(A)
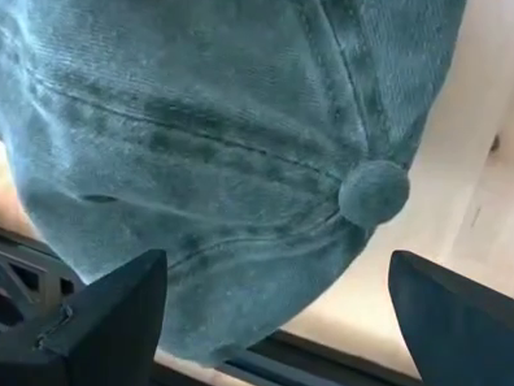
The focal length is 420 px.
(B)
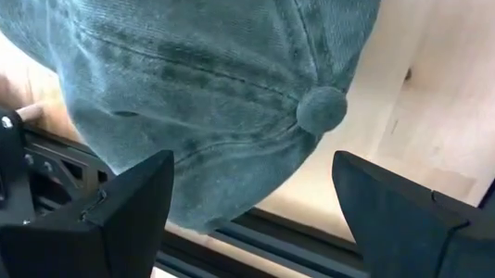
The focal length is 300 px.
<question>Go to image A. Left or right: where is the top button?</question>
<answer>right</answer>
